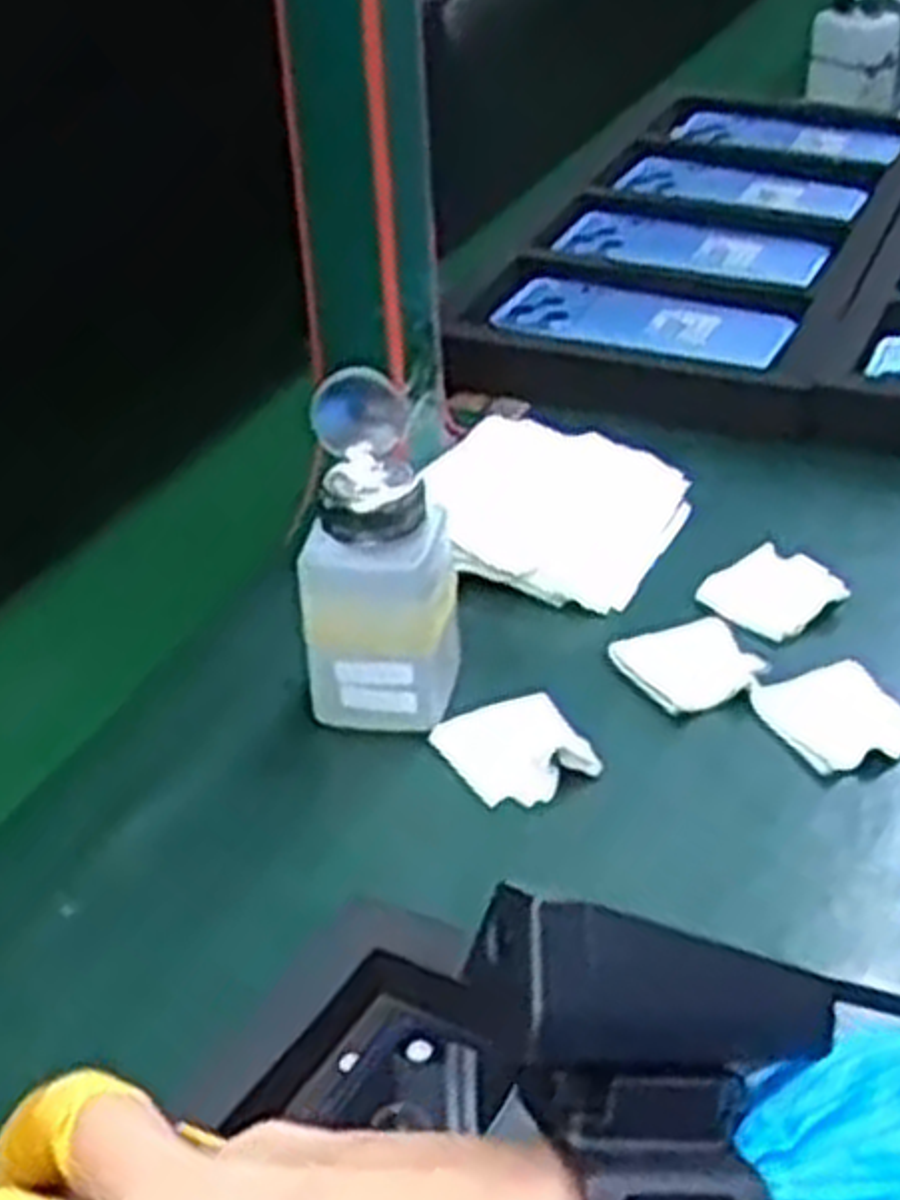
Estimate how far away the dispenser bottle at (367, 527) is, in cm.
61.5
